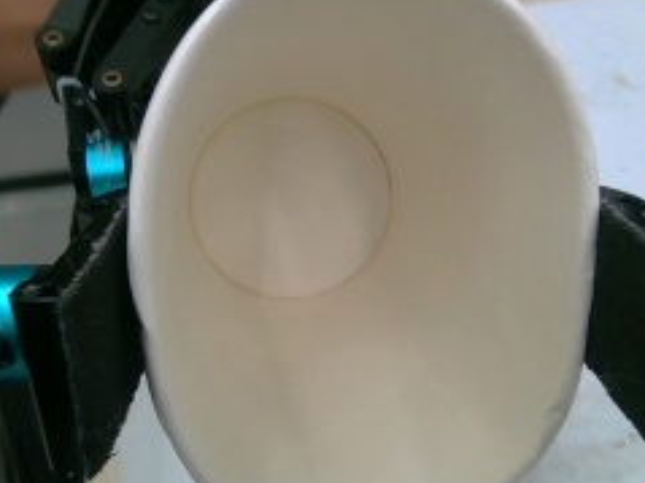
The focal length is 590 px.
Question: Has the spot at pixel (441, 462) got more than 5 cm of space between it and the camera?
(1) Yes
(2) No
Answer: 1

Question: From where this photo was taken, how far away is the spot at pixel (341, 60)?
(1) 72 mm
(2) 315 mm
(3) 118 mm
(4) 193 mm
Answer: 3

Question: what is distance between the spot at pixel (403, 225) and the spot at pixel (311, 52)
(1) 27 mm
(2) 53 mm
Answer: 2

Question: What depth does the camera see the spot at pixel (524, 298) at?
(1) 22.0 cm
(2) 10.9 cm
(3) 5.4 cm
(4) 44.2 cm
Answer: 2

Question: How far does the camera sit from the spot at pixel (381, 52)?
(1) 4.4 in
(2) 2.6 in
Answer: 1

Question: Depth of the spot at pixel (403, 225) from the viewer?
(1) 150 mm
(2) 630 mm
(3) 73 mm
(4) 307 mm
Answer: 1

